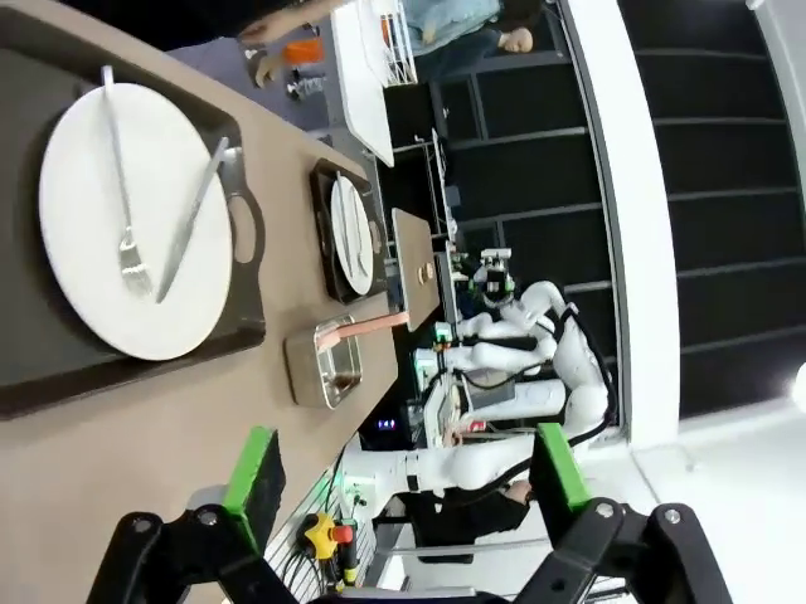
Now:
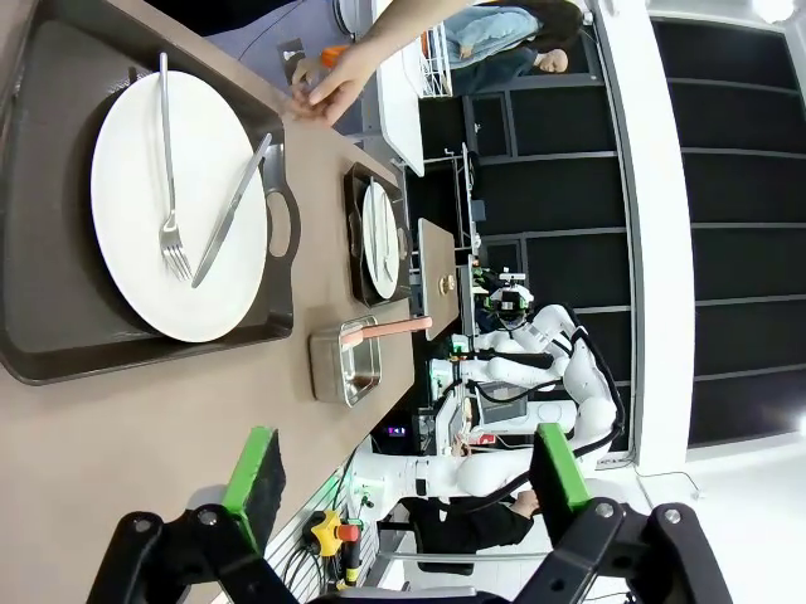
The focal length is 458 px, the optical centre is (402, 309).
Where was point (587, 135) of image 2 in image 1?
[557, 112]
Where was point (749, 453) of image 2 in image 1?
[742, 419]
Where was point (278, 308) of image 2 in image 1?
[249, 316]
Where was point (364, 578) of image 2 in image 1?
[363, 576]
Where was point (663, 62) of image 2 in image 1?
[629, 34]
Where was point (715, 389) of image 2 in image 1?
[703, 360]
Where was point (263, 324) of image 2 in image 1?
[234, 333]
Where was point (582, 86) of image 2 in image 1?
[549, 64]
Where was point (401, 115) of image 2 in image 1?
[366, 106]
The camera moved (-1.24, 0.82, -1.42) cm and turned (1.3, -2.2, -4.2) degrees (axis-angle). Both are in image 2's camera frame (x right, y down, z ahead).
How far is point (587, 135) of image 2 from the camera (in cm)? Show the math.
Match in image 1: (557, 112)
Lens distortion: too large to triangulate
Estimated depth ~ 402.4 cm
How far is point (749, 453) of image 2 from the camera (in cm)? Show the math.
Match in image 1: (742, 419)
Lens distortion: too large to triangulate
Estimated depth ~ 365.8 cm
